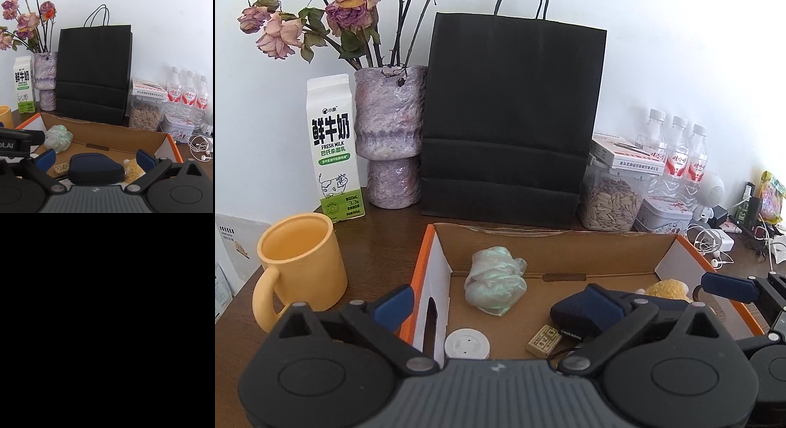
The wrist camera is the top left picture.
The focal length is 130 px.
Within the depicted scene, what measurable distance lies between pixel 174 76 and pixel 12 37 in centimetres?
62.4

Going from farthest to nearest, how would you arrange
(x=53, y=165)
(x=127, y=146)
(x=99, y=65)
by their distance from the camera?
(x=99, y=65) > (x=127, y=146) > (x=53, y=165)

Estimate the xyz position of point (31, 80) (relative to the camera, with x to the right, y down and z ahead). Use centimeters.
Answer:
(-28.7, -10.6, 43.7)

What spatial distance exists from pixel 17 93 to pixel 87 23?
39.6cm

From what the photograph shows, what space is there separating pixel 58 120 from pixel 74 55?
22.6 cm

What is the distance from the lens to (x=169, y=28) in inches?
14.93

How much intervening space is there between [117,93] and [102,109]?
75 millimetres

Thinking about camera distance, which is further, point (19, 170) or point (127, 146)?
point (127, 146)

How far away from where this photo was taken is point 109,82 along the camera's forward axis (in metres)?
0.391

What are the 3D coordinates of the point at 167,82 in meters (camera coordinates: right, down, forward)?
(0.221, -0.090, 0.424)

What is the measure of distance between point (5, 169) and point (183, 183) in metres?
0.106

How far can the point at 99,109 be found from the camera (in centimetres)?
42.4

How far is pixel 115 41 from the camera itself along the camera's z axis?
347 mm

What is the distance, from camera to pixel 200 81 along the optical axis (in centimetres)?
38.8

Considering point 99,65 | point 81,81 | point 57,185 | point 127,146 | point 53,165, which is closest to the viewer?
point 57,185

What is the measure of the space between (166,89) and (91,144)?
31.5 centimetres

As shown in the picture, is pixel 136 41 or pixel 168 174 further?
pixel 136 41

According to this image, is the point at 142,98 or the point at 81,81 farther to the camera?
the point at 81,81

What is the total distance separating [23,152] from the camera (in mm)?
86

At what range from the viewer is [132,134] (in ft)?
0.922

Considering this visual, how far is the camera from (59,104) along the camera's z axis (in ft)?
1.523

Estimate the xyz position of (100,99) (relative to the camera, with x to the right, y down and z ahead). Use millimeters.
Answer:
(-18, -25, 416)

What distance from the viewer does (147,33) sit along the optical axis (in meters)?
0.410
